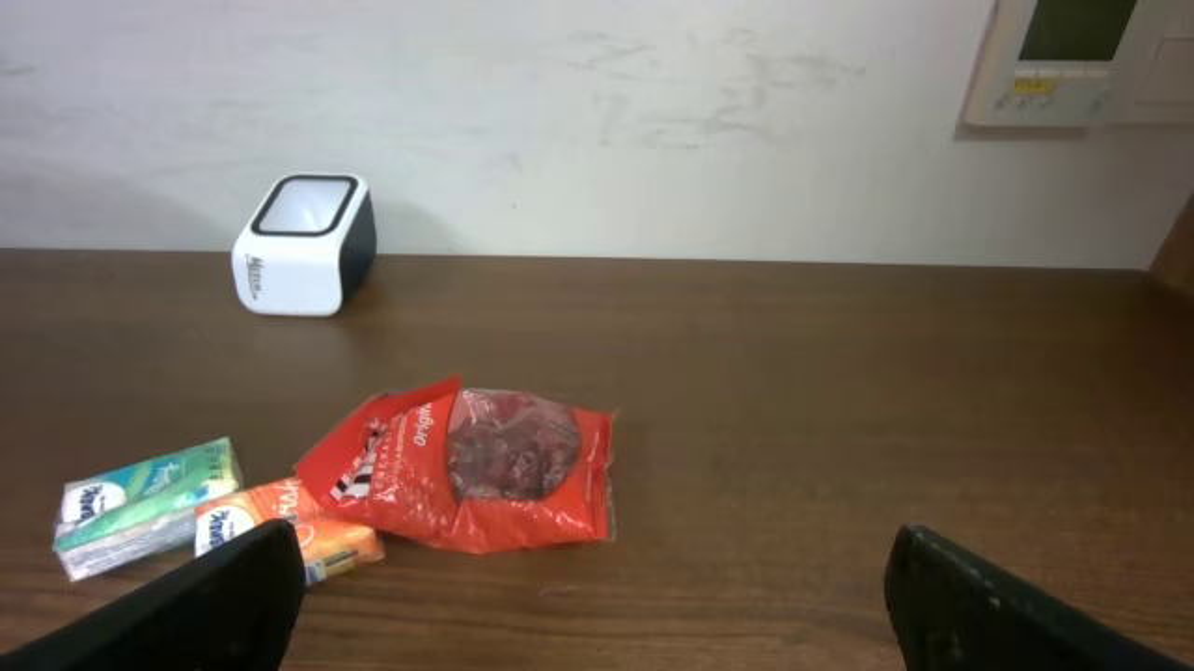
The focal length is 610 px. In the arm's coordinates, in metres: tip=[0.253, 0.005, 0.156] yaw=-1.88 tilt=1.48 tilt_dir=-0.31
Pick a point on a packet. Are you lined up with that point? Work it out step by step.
Packet: pixel (342, 547)
Where the gripper would land, going straight down: below the image
Error right in the image: about -0.115 m
Error up in the image: about 0.127 m
Image right, in the arm's axes = (cos(yaw), sin(yaw)) = (cos(-1.88), sin(-1.88)) = (-0.304, -0.953)
Image up, in the arm's axes = (-sin(yaw), cos(yaw)) = (0.953, -0.304)
Move = error right * image right + error up * image up = -0.115 * (-0.304, -0.953) + 0.127 * (0.953, -0.304) = (0.156, 0.071) m
New position = tip + move = (0.253, 0.005) + (0.156, 0.071) = (0.409, 0.076) m
Length of the move = sqrt(0.156^2 + 0.071^2) = 0.171 m
Lined up (within 0.02 m)? 0.171 >= 0.02, so no
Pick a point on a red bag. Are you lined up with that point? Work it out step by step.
Red bag: pixel (458, 466)
Where the gripper would land, going straight down: below the image
Error right in the image: about -0.067 m
Error up in the image: about 0.168 m
Image right, in the arm's axes = (cos(yaw), sin(yaw)) = (cos(-1.88), sin(-1.88)) = (-0.304, -0.953)
Image up, in the arm's axes = (-sin(yaw), cos(yaw)) = (0.953, -0.304)
Move = error right * image right + error up * image up = -0.067 * (-0.304, -0.953) + 0.168 * (0.953, -0.304) = (0.180, 0.013) m
New position = tip + move = (0.253, 0.005) + (0.180, 0.013) = (0.433, 0.018) m
Length of the move = sqrt(0.180^2 + 0.013^2) = 0.180 m
Lined up (within 0.02 m)? 0.180 >= 0.02, so no
